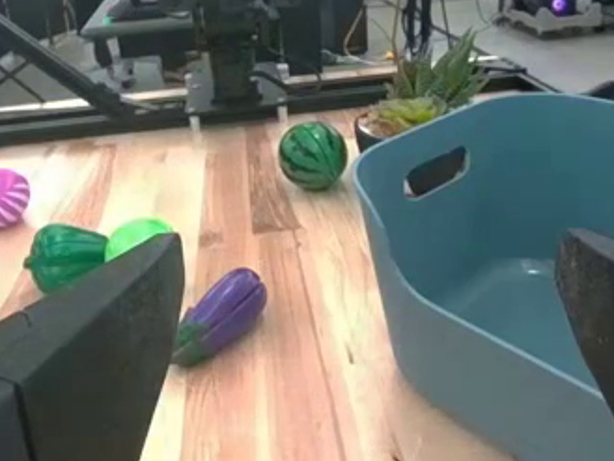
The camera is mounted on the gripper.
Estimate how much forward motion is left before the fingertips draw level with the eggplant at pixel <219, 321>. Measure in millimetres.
About 199 mm

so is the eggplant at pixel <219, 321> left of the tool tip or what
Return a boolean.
True

